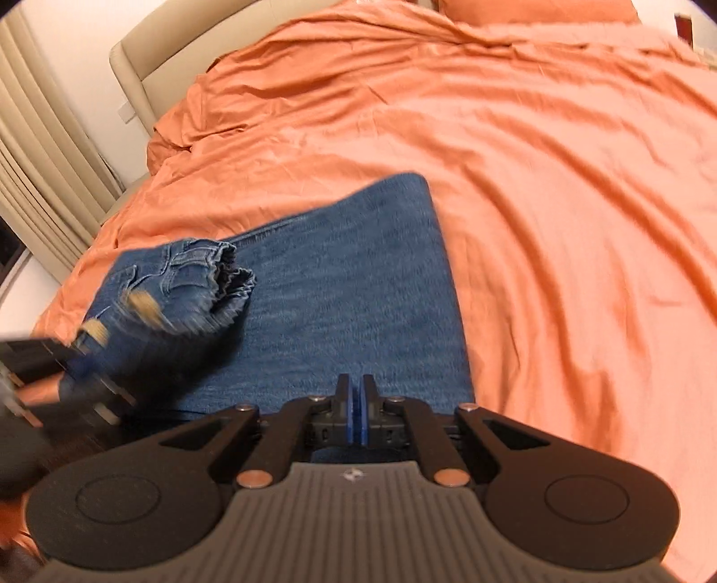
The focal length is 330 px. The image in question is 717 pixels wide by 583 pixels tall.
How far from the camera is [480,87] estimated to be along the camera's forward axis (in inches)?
14.48

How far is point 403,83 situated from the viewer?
44.8 cm

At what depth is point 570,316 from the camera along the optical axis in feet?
0.541

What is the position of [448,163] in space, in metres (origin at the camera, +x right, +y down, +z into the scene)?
(0.088, -0.134, 0.298)

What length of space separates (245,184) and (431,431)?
1.470 ft

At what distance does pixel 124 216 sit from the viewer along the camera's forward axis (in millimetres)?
664

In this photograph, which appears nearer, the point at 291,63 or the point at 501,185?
the point at 501,185

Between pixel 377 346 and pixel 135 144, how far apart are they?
1.704 meters

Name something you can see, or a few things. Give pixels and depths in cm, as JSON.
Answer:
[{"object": "beige headboard", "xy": [134, 58], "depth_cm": 84.3}, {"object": "orange bed cover", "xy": [559, 179], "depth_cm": 22.7}]

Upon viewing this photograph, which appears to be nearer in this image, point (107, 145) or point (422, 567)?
point (422, 567)

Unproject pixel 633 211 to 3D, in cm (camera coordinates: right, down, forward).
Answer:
(20.6, -6.7, 18.0)

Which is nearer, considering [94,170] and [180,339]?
[180,339]

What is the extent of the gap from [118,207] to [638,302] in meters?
1.685

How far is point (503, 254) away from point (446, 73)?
1.304 ft

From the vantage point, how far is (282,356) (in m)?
0.217

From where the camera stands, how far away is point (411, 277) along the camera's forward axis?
8.50 inches

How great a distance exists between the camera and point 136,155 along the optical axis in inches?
50.36

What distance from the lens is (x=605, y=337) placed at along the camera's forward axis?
14.8cm
